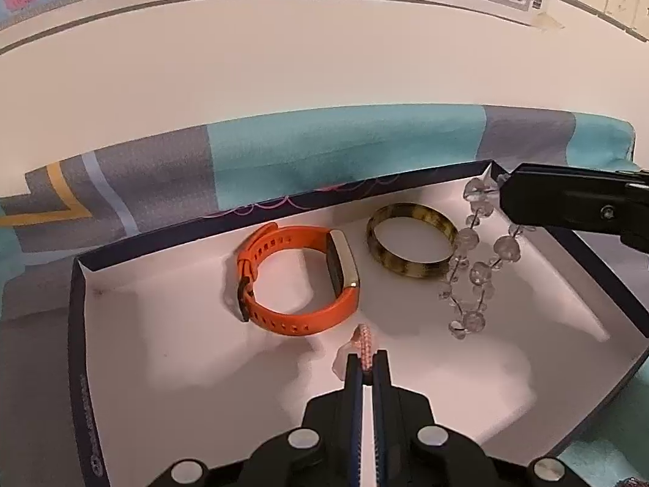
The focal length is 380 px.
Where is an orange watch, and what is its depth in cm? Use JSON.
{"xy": [270, 238], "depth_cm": 20.8}
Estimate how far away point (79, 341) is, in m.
0.136
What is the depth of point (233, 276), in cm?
20.1
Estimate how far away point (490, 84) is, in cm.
32.9
